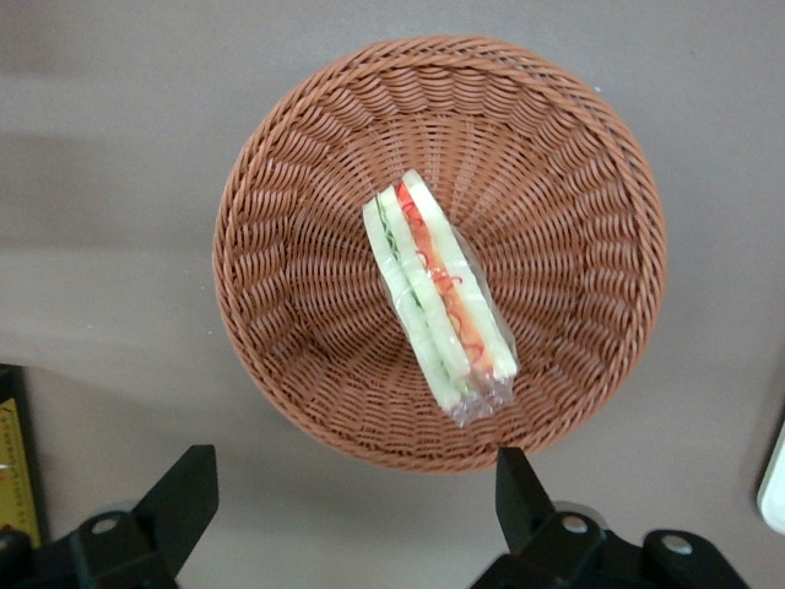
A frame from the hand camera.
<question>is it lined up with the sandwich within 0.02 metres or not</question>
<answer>no</answer>
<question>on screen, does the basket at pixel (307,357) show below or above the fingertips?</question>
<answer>above</answer>
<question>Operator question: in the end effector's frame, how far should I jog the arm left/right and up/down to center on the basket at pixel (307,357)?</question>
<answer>left by 0.055 metres and down by 0.026 metres</answer>
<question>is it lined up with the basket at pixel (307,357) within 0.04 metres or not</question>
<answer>no</answer>
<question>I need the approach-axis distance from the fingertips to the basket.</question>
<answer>0.205 metres</answer>
